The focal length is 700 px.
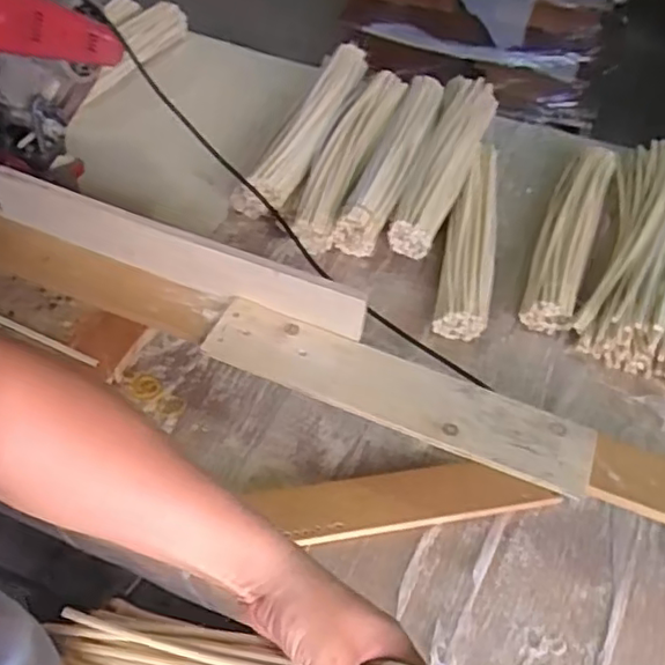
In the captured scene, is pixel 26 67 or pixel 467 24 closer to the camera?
pixel 26 67

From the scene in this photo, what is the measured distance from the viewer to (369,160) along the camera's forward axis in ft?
3.18

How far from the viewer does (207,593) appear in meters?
0.67

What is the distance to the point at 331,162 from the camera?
0.99 metres

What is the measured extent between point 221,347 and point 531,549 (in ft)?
1.21

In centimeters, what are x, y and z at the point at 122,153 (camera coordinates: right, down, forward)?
(-34.0, -28.8, 113.1)

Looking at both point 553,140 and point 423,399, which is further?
point 553,140

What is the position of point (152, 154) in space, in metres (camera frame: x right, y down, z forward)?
(-0.285, -0.279, 1.107)

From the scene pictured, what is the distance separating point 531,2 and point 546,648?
2.08 meters

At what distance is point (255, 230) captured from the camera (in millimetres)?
1033

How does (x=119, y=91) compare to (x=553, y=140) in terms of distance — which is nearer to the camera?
(x=119, y=91)

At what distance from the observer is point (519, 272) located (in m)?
0.99

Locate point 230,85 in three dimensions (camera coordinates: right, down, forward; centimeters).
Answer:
(-19.7, -47.6, 136.9)

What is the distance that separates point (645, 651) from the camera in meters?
0.64

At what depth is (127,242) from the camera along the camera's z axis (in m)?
0.72

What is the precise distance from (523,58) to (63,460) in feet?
7.42

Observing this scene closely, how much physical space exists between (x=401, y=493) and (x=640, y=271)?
0.46 m

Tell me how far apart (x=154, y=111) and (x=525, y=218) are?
0.59 m

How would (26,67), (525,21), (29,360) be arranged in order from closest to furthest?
(29,360), (26,67), (525,21)

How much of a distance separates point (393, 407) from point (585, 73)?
209.3 centimetres

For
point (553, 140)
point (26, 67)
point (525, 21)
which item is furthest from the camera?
point (525, 21)

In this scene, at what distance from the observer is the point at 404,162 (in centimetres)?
97.6

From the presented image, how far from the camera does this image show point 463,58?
2.40 m
